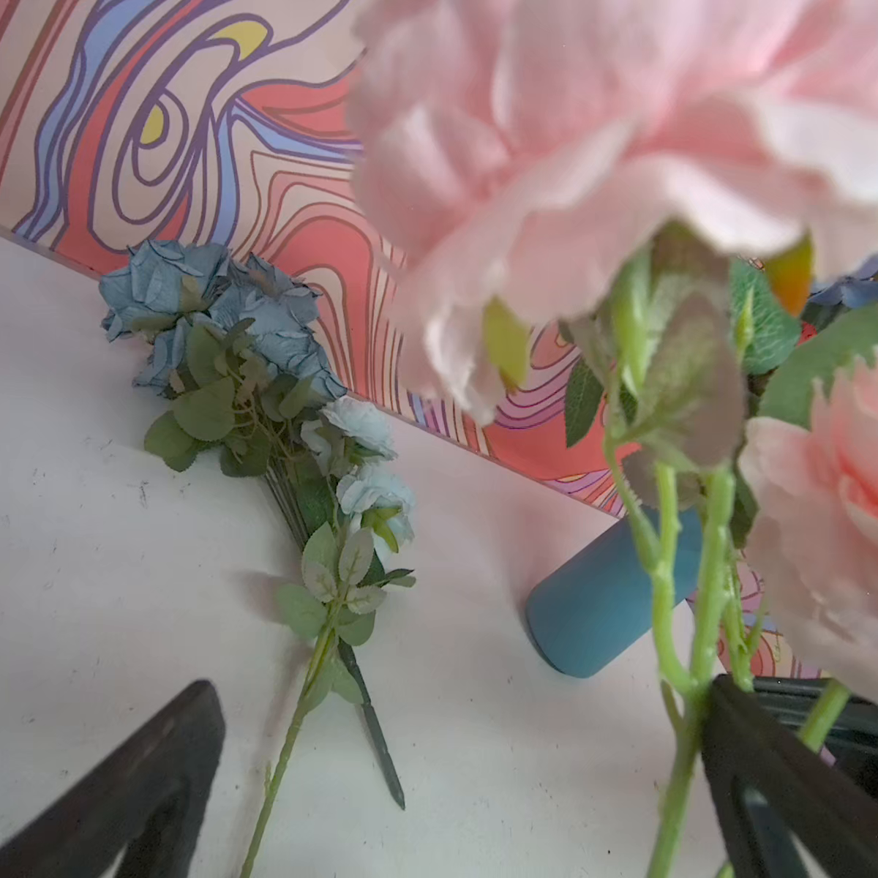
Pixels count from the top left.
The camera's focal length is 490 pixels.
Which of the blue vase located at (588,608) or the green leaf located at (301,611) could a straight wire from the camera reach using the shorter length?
the green leaf
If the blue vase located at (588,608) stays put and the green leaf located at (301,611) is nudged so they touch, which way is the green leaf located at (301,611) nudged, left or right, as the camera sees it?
right
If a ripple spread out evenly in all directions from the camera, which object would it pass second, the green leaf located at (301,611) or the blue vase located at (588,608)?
the blue vase
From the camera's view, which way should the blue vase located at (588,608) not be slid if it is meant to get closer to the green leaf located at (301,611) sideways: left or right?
right
